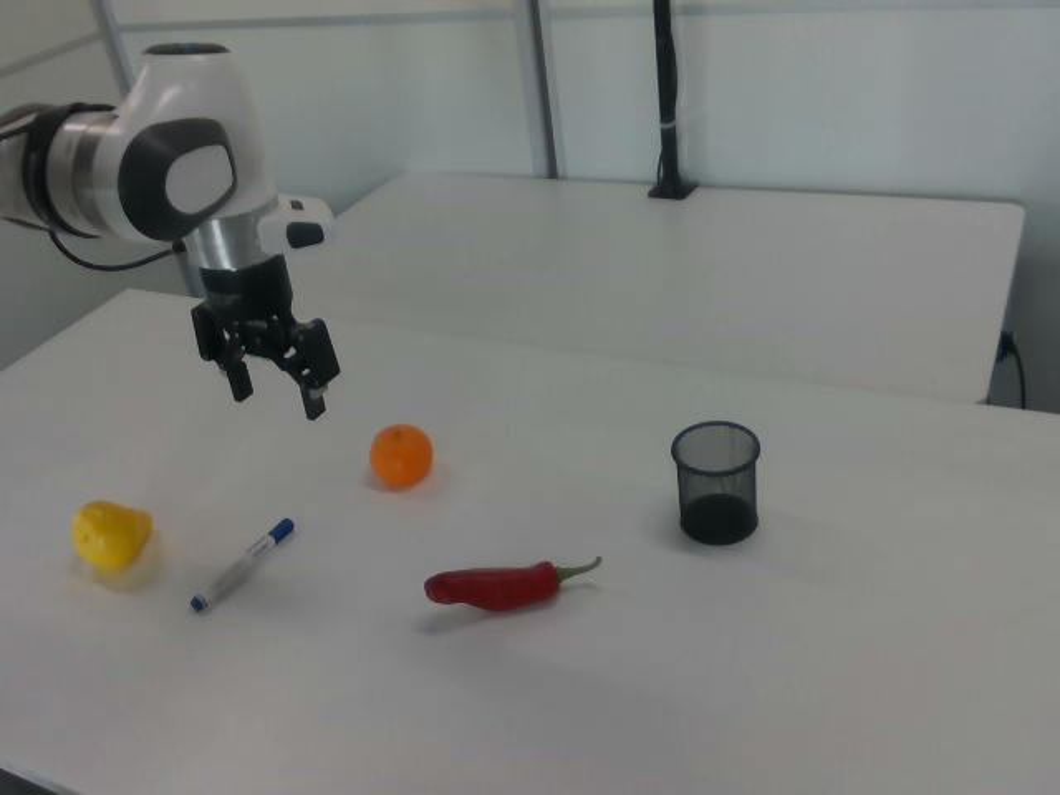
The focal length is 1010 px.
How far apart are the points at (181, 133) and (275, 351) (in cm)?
23.5
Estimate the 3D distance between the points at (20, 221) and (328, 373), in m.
0.285
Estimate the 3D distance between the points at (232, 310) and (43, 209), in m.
0.177
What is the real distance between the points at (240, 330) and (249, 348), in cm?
2.2
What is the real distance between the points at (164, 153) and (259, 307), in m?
0.188
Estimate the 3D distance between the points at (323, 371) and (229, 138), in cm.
22.9
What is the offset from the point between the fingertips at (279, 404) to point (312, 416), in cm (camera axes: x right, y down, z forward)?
4.0, 1.1, -3.0
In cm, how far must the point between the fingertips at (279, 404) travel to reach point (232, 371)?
5.6
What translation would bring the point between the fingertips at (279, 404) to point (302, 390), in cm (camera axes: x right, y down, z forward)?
3.4, -1.5, -4.7
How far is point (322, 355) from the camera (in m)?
0.933
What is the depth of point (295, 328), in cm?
92.4
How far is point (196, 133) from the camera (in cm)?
77.7
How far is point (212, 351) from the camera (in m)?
0.992
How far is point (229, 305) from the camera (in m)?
0.901
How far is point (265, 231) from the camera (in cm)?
87.0
